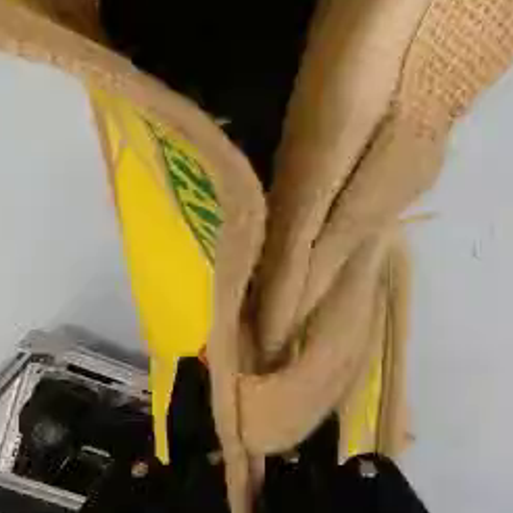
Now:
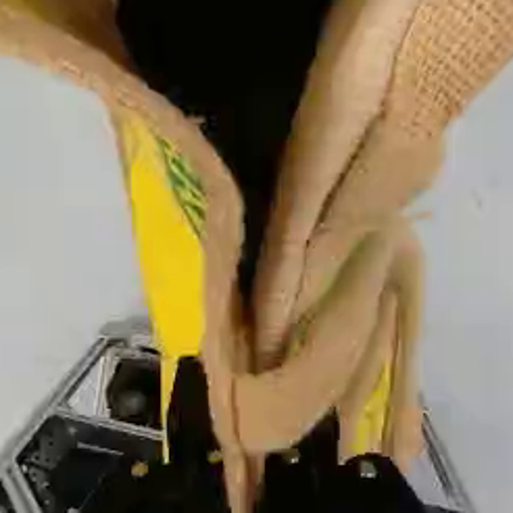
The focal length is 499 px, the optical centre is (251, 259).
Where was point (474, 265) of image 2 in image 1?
[455, 318]
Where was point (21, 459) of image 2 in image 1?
out of view
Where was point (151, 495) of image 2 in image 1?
on the gripper
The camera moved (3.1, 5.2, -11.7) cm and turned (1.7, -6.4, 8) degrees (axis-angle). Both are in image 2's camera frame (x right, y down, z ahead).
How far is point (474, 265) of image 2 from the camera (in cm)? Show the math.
In image 1: (455, 318)
Lens distortion: small
With the camera's turn undone = (455, 318) rotated by (-1.7, 6.4, -8) degrees = (532, 302)
Parallax in x = 532 - 474 = 58 px
Pixels from centre = 532 - 251 = 281 px
Depth = (focal length · move right - pixels from centre · move ahead) / parallax = (499 · 3.1 - 281 · (-11.7)) / 58 = (1546.9 - (-3287.7)) / 58 = 4834.6 / 58 = 83.4 cm
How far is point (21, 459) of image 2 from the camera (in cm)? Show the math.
In image 1: out of view, so can't triangulate
Depth ≈ 52.7 cm
